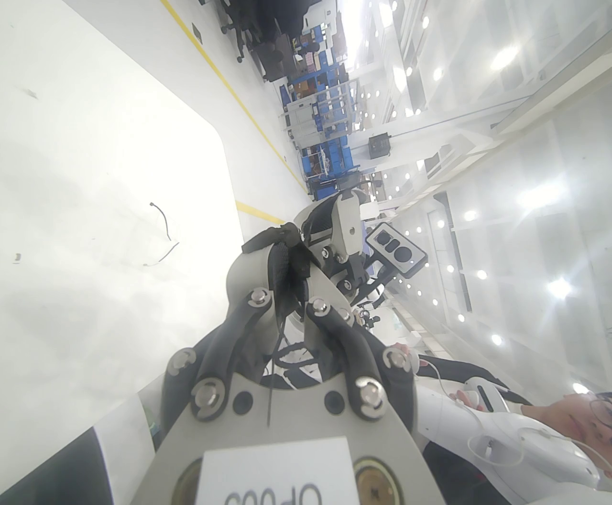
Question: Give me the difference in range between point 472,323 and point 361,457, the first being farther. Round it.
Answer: Approx. 521 cm

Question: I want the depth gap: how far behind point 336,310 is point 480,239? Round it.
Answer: Approx. 489 cm

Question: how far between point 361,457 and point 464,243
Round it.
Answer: Approx. 683 cm

